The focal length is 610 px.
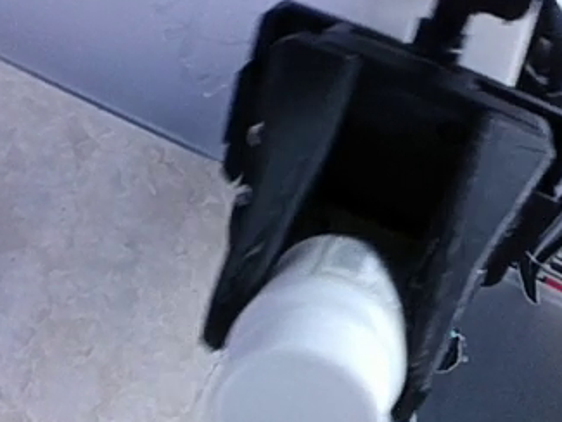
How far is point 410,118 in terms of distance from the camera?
0.513 ft

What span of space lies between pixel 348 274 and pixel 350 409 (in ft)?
0.099

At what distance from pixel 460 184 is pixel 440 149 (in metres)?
0.028

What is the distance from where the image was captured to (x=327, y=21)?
171 millimetres

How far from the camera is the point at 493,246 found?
126mm

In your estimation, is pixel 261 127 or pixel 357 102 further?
pixel 357 102

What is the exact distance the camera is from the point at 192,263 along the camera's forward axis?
55.0 centimetres

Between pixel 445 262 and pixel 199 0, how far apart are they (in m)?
0.598

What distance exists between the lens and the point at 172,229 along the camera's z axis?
569 mm

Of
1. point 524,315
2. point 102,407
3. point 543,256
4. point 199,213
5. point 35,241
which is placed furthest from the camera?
point 543,256

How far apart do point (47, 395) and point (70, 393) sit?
0.055ft

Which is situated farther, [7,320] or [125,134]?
[125,134]

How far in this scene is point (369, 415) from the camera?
8.7 cm

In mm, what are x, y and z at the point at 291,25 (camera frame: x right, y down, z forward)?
(3, -54, 171)

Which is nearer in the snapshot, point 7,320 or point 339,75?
point 339,75

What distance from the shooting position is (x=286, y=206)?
12.4 cm

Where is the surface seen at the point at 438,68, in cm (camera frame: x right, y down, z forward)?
(4.2, -3.9, 15.9)

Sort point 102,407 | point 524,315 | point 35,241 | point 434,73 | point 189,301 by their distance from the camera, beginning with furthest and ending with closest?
1. point 524,315
2. point 189,301
3. point 35,241
4. point 102,407
5. point 434,73

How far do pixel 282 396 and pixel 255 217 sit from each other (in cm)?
4.3

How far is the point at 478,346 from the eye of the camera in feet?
2.123

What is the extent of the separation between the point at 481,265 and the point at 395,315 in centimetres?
2.5

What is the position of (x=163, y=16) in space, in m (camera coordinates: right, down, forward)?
(-0.136, -0.221, 0.667)

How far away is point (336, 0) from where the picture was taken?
0.637 m
